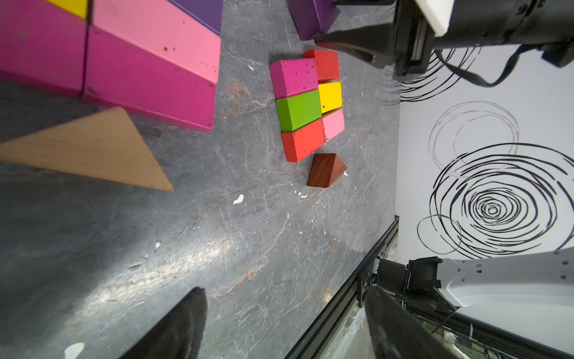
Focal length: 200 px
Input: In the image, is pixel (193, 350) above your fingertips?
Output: No
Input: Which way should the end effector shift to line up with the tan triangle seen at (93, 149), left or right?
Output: Left
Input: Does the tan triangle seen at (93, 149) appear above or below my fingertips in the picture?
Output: Above
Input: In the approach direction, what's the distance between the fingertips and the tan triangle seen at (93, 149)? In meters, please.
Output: ~0.012m
